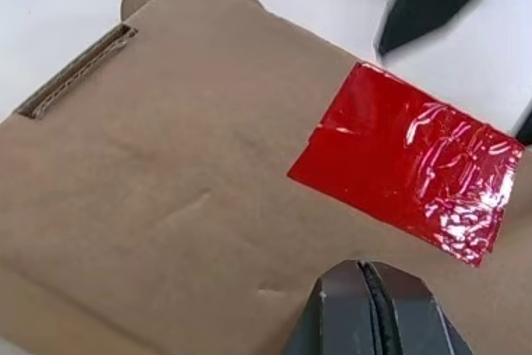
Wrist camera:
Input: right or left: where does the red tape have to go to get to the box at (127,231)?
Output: left
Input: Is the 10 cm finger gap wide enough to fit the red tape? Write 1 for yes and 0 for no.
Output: 1
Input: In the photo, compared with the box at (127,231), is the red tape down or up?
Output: up
